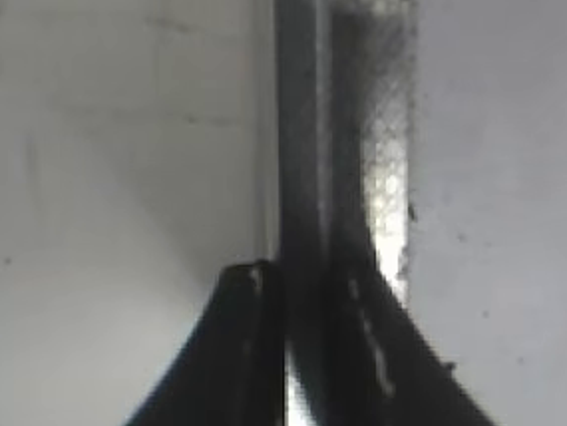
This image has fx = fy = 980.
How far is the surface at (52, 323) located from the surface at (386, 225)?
4.4 cm
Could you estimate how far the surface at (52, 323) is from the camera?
12.6 cm
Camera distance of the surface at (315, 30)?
10.6 cm
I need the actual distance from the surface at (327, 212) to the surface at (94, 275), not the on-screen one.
3.1 cm
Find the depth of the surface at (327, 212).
11.4 cm
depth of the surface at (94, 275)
12.3 cm
